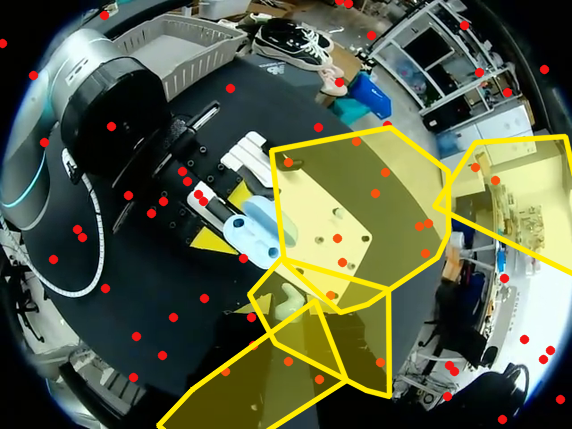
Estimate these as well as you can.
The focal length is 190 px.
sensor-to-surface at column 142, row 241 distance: 21.8 cm
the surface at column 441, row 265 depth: 46.8 cm
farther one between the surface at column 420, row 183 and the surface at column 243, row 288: the surface at column 420, row 183
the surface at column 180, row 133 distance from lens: 10.9 cm
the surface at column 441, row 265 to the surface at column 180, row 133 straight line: 71.4 cm
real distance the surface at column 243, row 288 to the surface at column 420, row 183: 214.2 cm
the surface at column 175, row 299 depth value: 22.7 cm
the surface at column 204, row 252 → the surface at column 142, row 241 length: 10.2 cm
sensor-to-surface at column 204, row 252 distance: 25.1 cm
